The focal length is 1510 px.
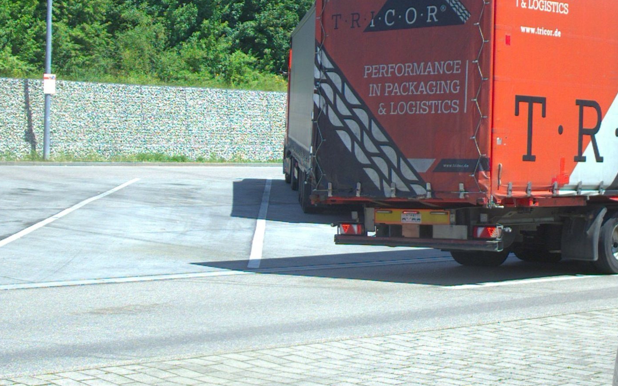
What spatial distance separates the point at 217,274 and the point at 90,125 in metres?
32.2

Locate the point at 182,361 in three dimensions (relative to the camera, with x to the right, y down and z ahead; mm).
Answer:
(-857, 1133, 10271)

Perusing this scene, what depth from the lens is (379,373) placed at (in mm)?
9293

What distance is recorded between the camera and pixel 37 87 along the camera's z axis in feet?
158

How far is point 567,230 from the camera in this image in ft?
60.1

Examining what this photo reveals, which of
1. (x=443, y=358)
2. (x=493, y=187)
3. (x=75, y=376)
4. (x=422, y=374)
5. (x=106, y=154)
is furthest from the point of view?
(x=106, y=154)

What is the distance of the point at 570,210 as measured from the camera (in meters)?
18.6

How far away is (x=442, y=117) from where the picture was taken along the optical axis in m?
16.5

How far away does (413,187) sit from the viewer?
16.7 meters

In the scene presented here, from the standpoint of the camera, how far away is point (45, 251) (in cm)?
1998

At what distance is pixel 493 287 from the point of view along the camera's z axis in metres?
16.7

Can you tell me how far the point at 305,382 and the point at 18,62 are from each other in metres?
42.4

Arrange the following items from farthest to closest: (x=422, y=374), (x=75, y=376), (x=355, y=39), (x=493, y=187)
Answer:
1. (x=355, y=39)
2. (x=493, y=187)
3. (x=422, y=374)
4. (x=75, y=376)

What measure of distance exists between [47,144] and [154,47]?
8212mm

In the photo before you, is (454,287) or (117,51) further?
(117,51)

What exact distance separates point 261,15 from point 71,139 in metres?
14.1

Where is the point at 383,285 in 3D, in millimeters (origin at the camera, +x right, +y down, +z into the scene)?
(819, 1020, 16755)

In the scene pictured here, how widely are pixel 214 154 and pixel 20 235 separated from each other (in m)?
30.8

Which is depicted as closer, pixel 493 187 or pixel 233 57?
pixel 493 187

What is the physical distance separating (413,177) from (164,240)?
6.33m

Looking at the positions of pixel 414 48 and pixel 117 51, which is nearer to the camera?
pixel 414 48

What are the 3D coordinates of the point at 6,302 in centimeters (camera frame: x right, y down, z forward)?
(-288, 103, 1441)

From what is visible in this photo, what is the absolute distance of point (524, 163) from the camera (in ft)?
54.5
